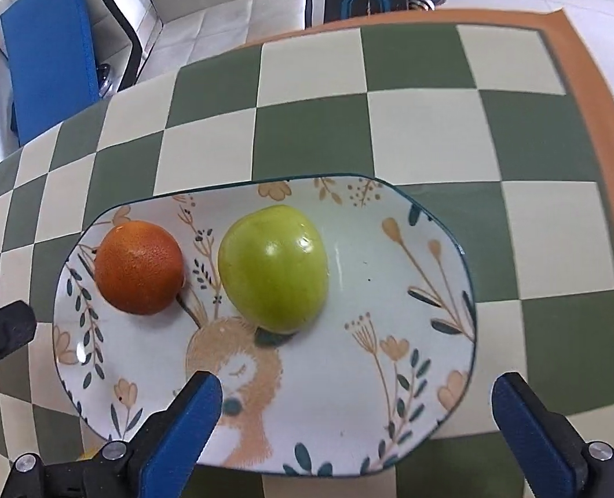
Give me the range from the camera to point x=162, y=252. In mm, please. about 174 mm
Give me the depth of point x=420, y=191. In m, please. about 0.202 m
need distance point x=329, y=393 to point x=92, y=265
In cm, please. about 18.5 cm
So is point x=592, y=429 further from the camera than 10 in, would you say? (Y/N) N
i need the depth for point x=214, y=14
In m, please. about 0.728 m
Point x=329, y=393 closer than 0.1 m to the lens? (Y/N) N
